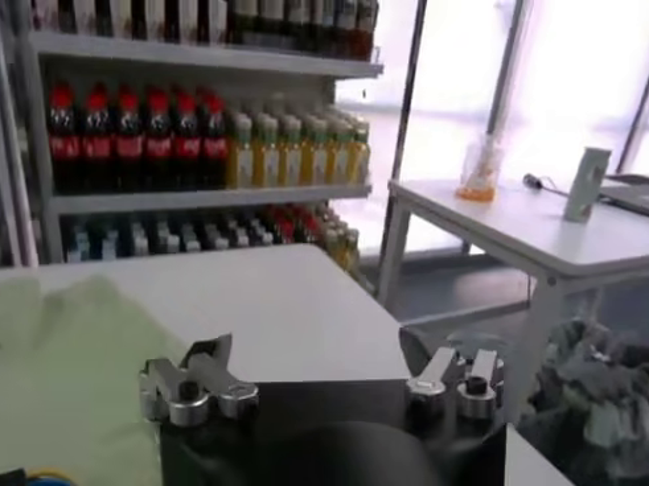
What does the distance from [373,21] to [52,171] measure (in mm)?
931

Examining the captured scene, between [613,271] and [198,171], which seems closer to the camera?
[613,271]

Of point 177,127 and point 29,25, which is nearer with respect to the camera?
point 29,25

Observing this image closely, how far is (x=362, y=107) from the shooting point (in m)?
1.84

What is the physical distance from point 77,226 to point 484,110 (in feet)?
6.32

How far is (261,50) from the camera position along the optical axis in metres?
1.14

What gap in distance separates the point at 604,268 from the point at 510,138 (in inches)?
69.63

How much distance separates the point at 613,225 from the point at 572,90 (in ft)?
5.80

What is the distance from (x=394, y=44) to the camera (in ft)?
5.92

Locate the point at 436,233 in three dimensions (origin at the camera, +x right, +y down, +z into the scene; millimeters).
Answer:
(625, -55, 2472)

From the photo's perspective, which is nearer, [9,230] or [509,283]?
[9,230]

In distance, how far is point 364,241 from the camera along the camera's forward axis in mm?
2099

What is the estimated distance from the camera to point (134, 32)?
1.01 metres

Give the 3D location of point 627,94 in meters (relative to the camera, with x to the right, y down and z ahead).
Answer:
(1.754, -0.861, 2.597)

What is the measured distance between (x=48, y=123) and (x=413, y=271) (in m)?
1.94

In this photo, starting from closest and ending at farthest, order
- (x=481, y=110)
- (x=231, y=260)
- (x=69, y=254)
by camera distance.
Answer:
(x=231, y=260)
(x=69, y=254)
(x=481, y=110)

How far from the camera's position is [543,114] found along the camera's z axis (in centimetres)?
240.8

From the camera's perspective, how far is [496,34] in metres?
2.10

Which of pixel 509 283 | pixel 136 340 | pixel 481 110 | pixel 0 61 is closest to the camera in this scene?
pixel 136 340

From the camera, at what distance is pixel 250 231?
1.34 metres

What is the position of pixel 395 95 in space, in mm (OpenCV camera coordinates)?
(306, -634, 1904)

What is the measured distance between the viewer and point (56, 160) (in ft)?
3.23

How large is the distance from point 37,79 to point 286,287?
2.600 feet
